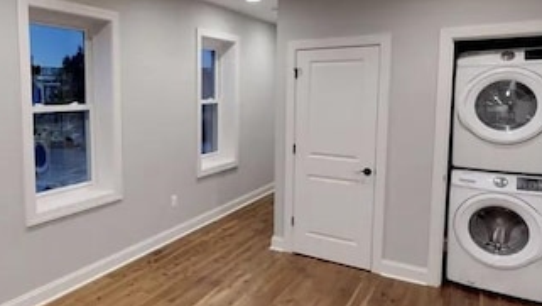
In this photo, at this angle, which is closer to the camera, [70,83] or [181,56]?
[70,83]

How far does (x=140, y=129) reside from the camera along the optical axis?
12.2ft

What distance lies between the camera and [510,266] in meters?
3.37

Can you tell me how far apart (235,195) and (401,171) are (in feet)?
7.64

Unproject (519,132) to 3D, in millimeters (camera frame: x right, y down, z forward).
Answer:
(1666, -155, 3253)

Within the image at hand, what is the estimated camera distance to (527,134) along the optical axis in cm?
323

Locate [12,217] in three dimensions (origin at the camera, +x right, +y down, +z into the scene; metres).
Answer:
(-1.70, 0.42, 2.66)

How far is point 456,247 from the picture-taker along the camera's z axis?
3548 millimetres

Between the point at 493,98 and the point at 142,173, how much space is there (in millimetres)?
2844

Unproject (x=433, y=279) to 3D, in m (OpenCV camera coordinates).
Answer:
(1.20, 0.95, 3.59)

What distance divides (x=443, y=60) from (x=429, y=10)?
1.25 ft

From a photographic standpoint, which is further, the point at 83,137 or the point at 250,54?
the point at 250,54

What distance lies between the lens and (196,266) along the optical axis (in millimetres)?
3710

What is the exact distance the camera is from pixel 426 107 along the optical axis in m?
3.46

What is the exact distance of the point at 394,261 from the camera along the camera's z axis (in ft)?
12.2

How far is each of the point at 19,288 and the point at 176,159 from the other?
1.86 meters

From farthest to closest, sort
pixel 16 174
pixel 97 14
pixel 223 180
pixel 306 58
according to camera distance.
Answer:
pixel 223 180 > pixel 306 58 > pixel 97 14 > pixel 16 174

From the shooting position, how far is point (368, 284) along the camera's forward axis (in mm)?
3578

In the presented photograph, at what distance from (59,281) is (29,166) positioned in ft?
2.94

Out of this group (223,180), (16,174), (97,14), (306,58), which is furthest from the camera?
(223,180)

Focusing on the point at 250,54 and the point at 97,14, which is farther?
the point at 250,54

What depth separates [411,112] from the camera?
351 centimetres

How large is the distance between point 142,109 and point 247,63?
200 cm
